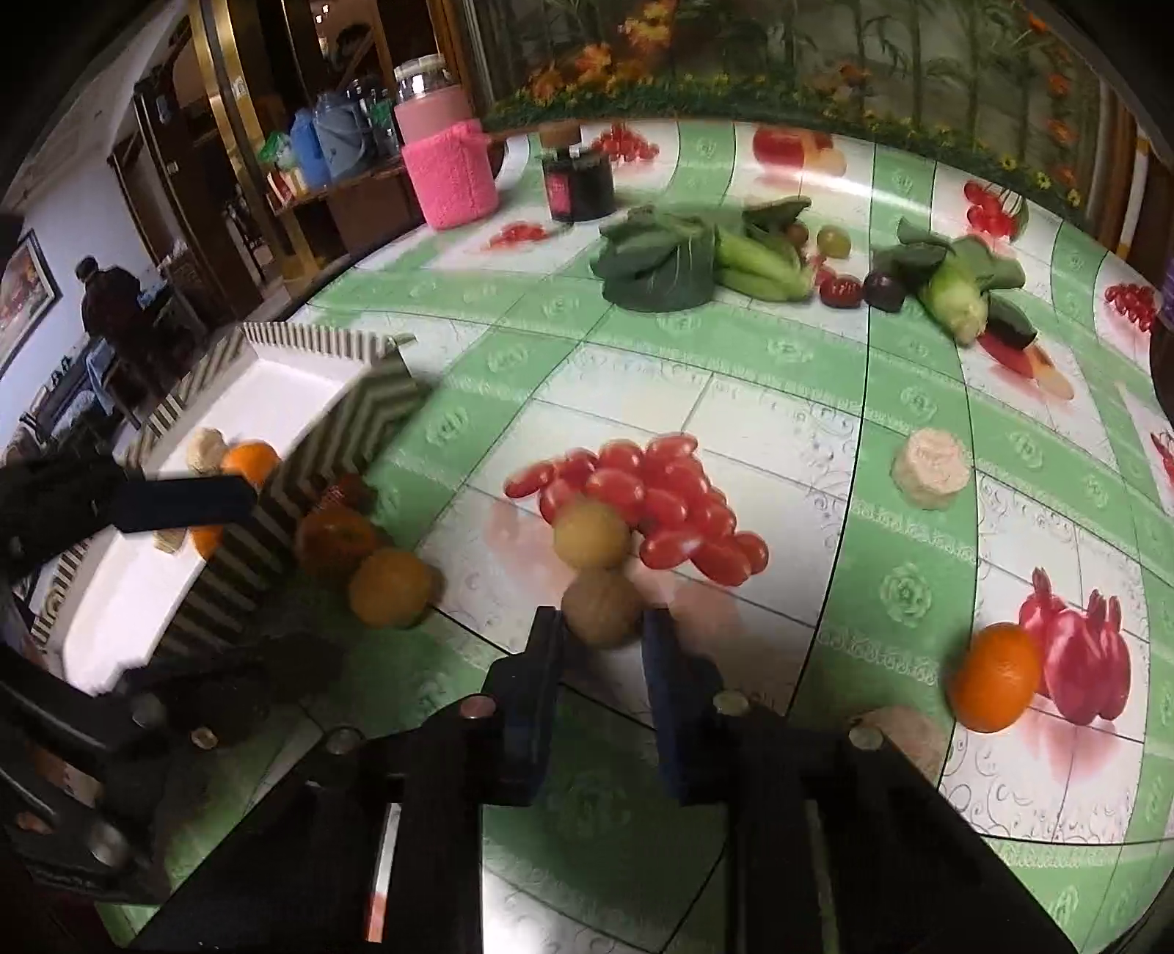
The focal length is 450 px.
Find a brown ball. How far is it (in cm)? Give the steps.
Location: (601, 604)
Edges: (562, 600), (639, 616)
Size in pixels = sqrt((639 - 562)**2 + (616 - 600)**2) = 79 px
Physical size ~ 2.1 cm
Distance = focal length * physical size / size in pixels = 450 * 2.1 / 79 = 12.0 cm
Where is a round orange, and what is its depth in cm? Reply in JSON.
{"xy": [250, 459], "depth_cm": 15.9}
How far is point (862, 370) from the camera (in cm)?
18.2
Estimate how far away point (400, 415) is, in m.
0.192
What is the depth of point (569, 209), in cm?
31.2
